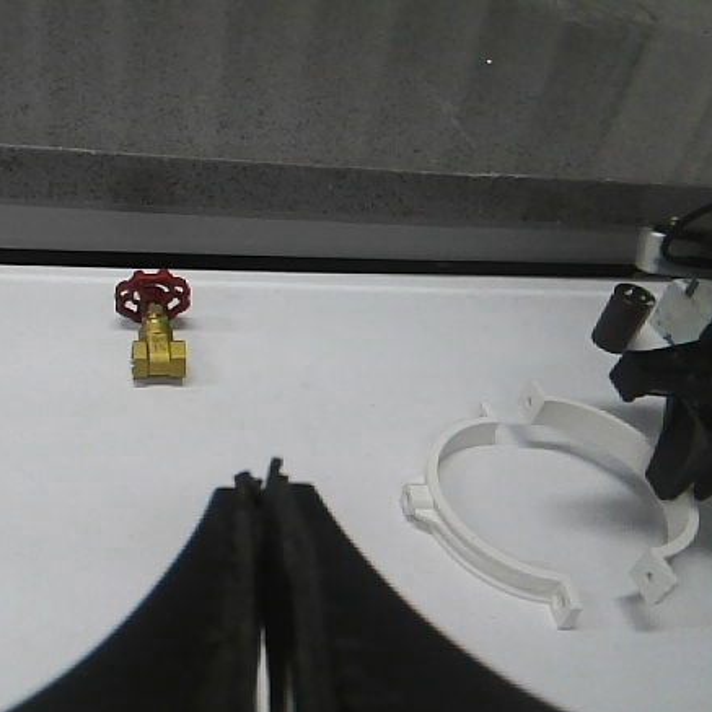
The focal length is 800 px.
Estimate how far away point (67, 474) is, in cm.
45.0
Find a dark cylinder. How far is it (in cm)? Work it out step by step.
Location: (632, 302)
Edges: (606, 349), (639, 287)
Size in pixels = √((639 - 606)² + (349 - 287)²) = 70 px
True size ≈ 5.1 cm
Distance from the camera = focal length · true size / size in pixels = 800 · 5.1 / 70 = 58.3 cm
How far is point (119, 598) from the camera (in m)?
0.394
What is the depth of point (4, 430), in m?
0.468
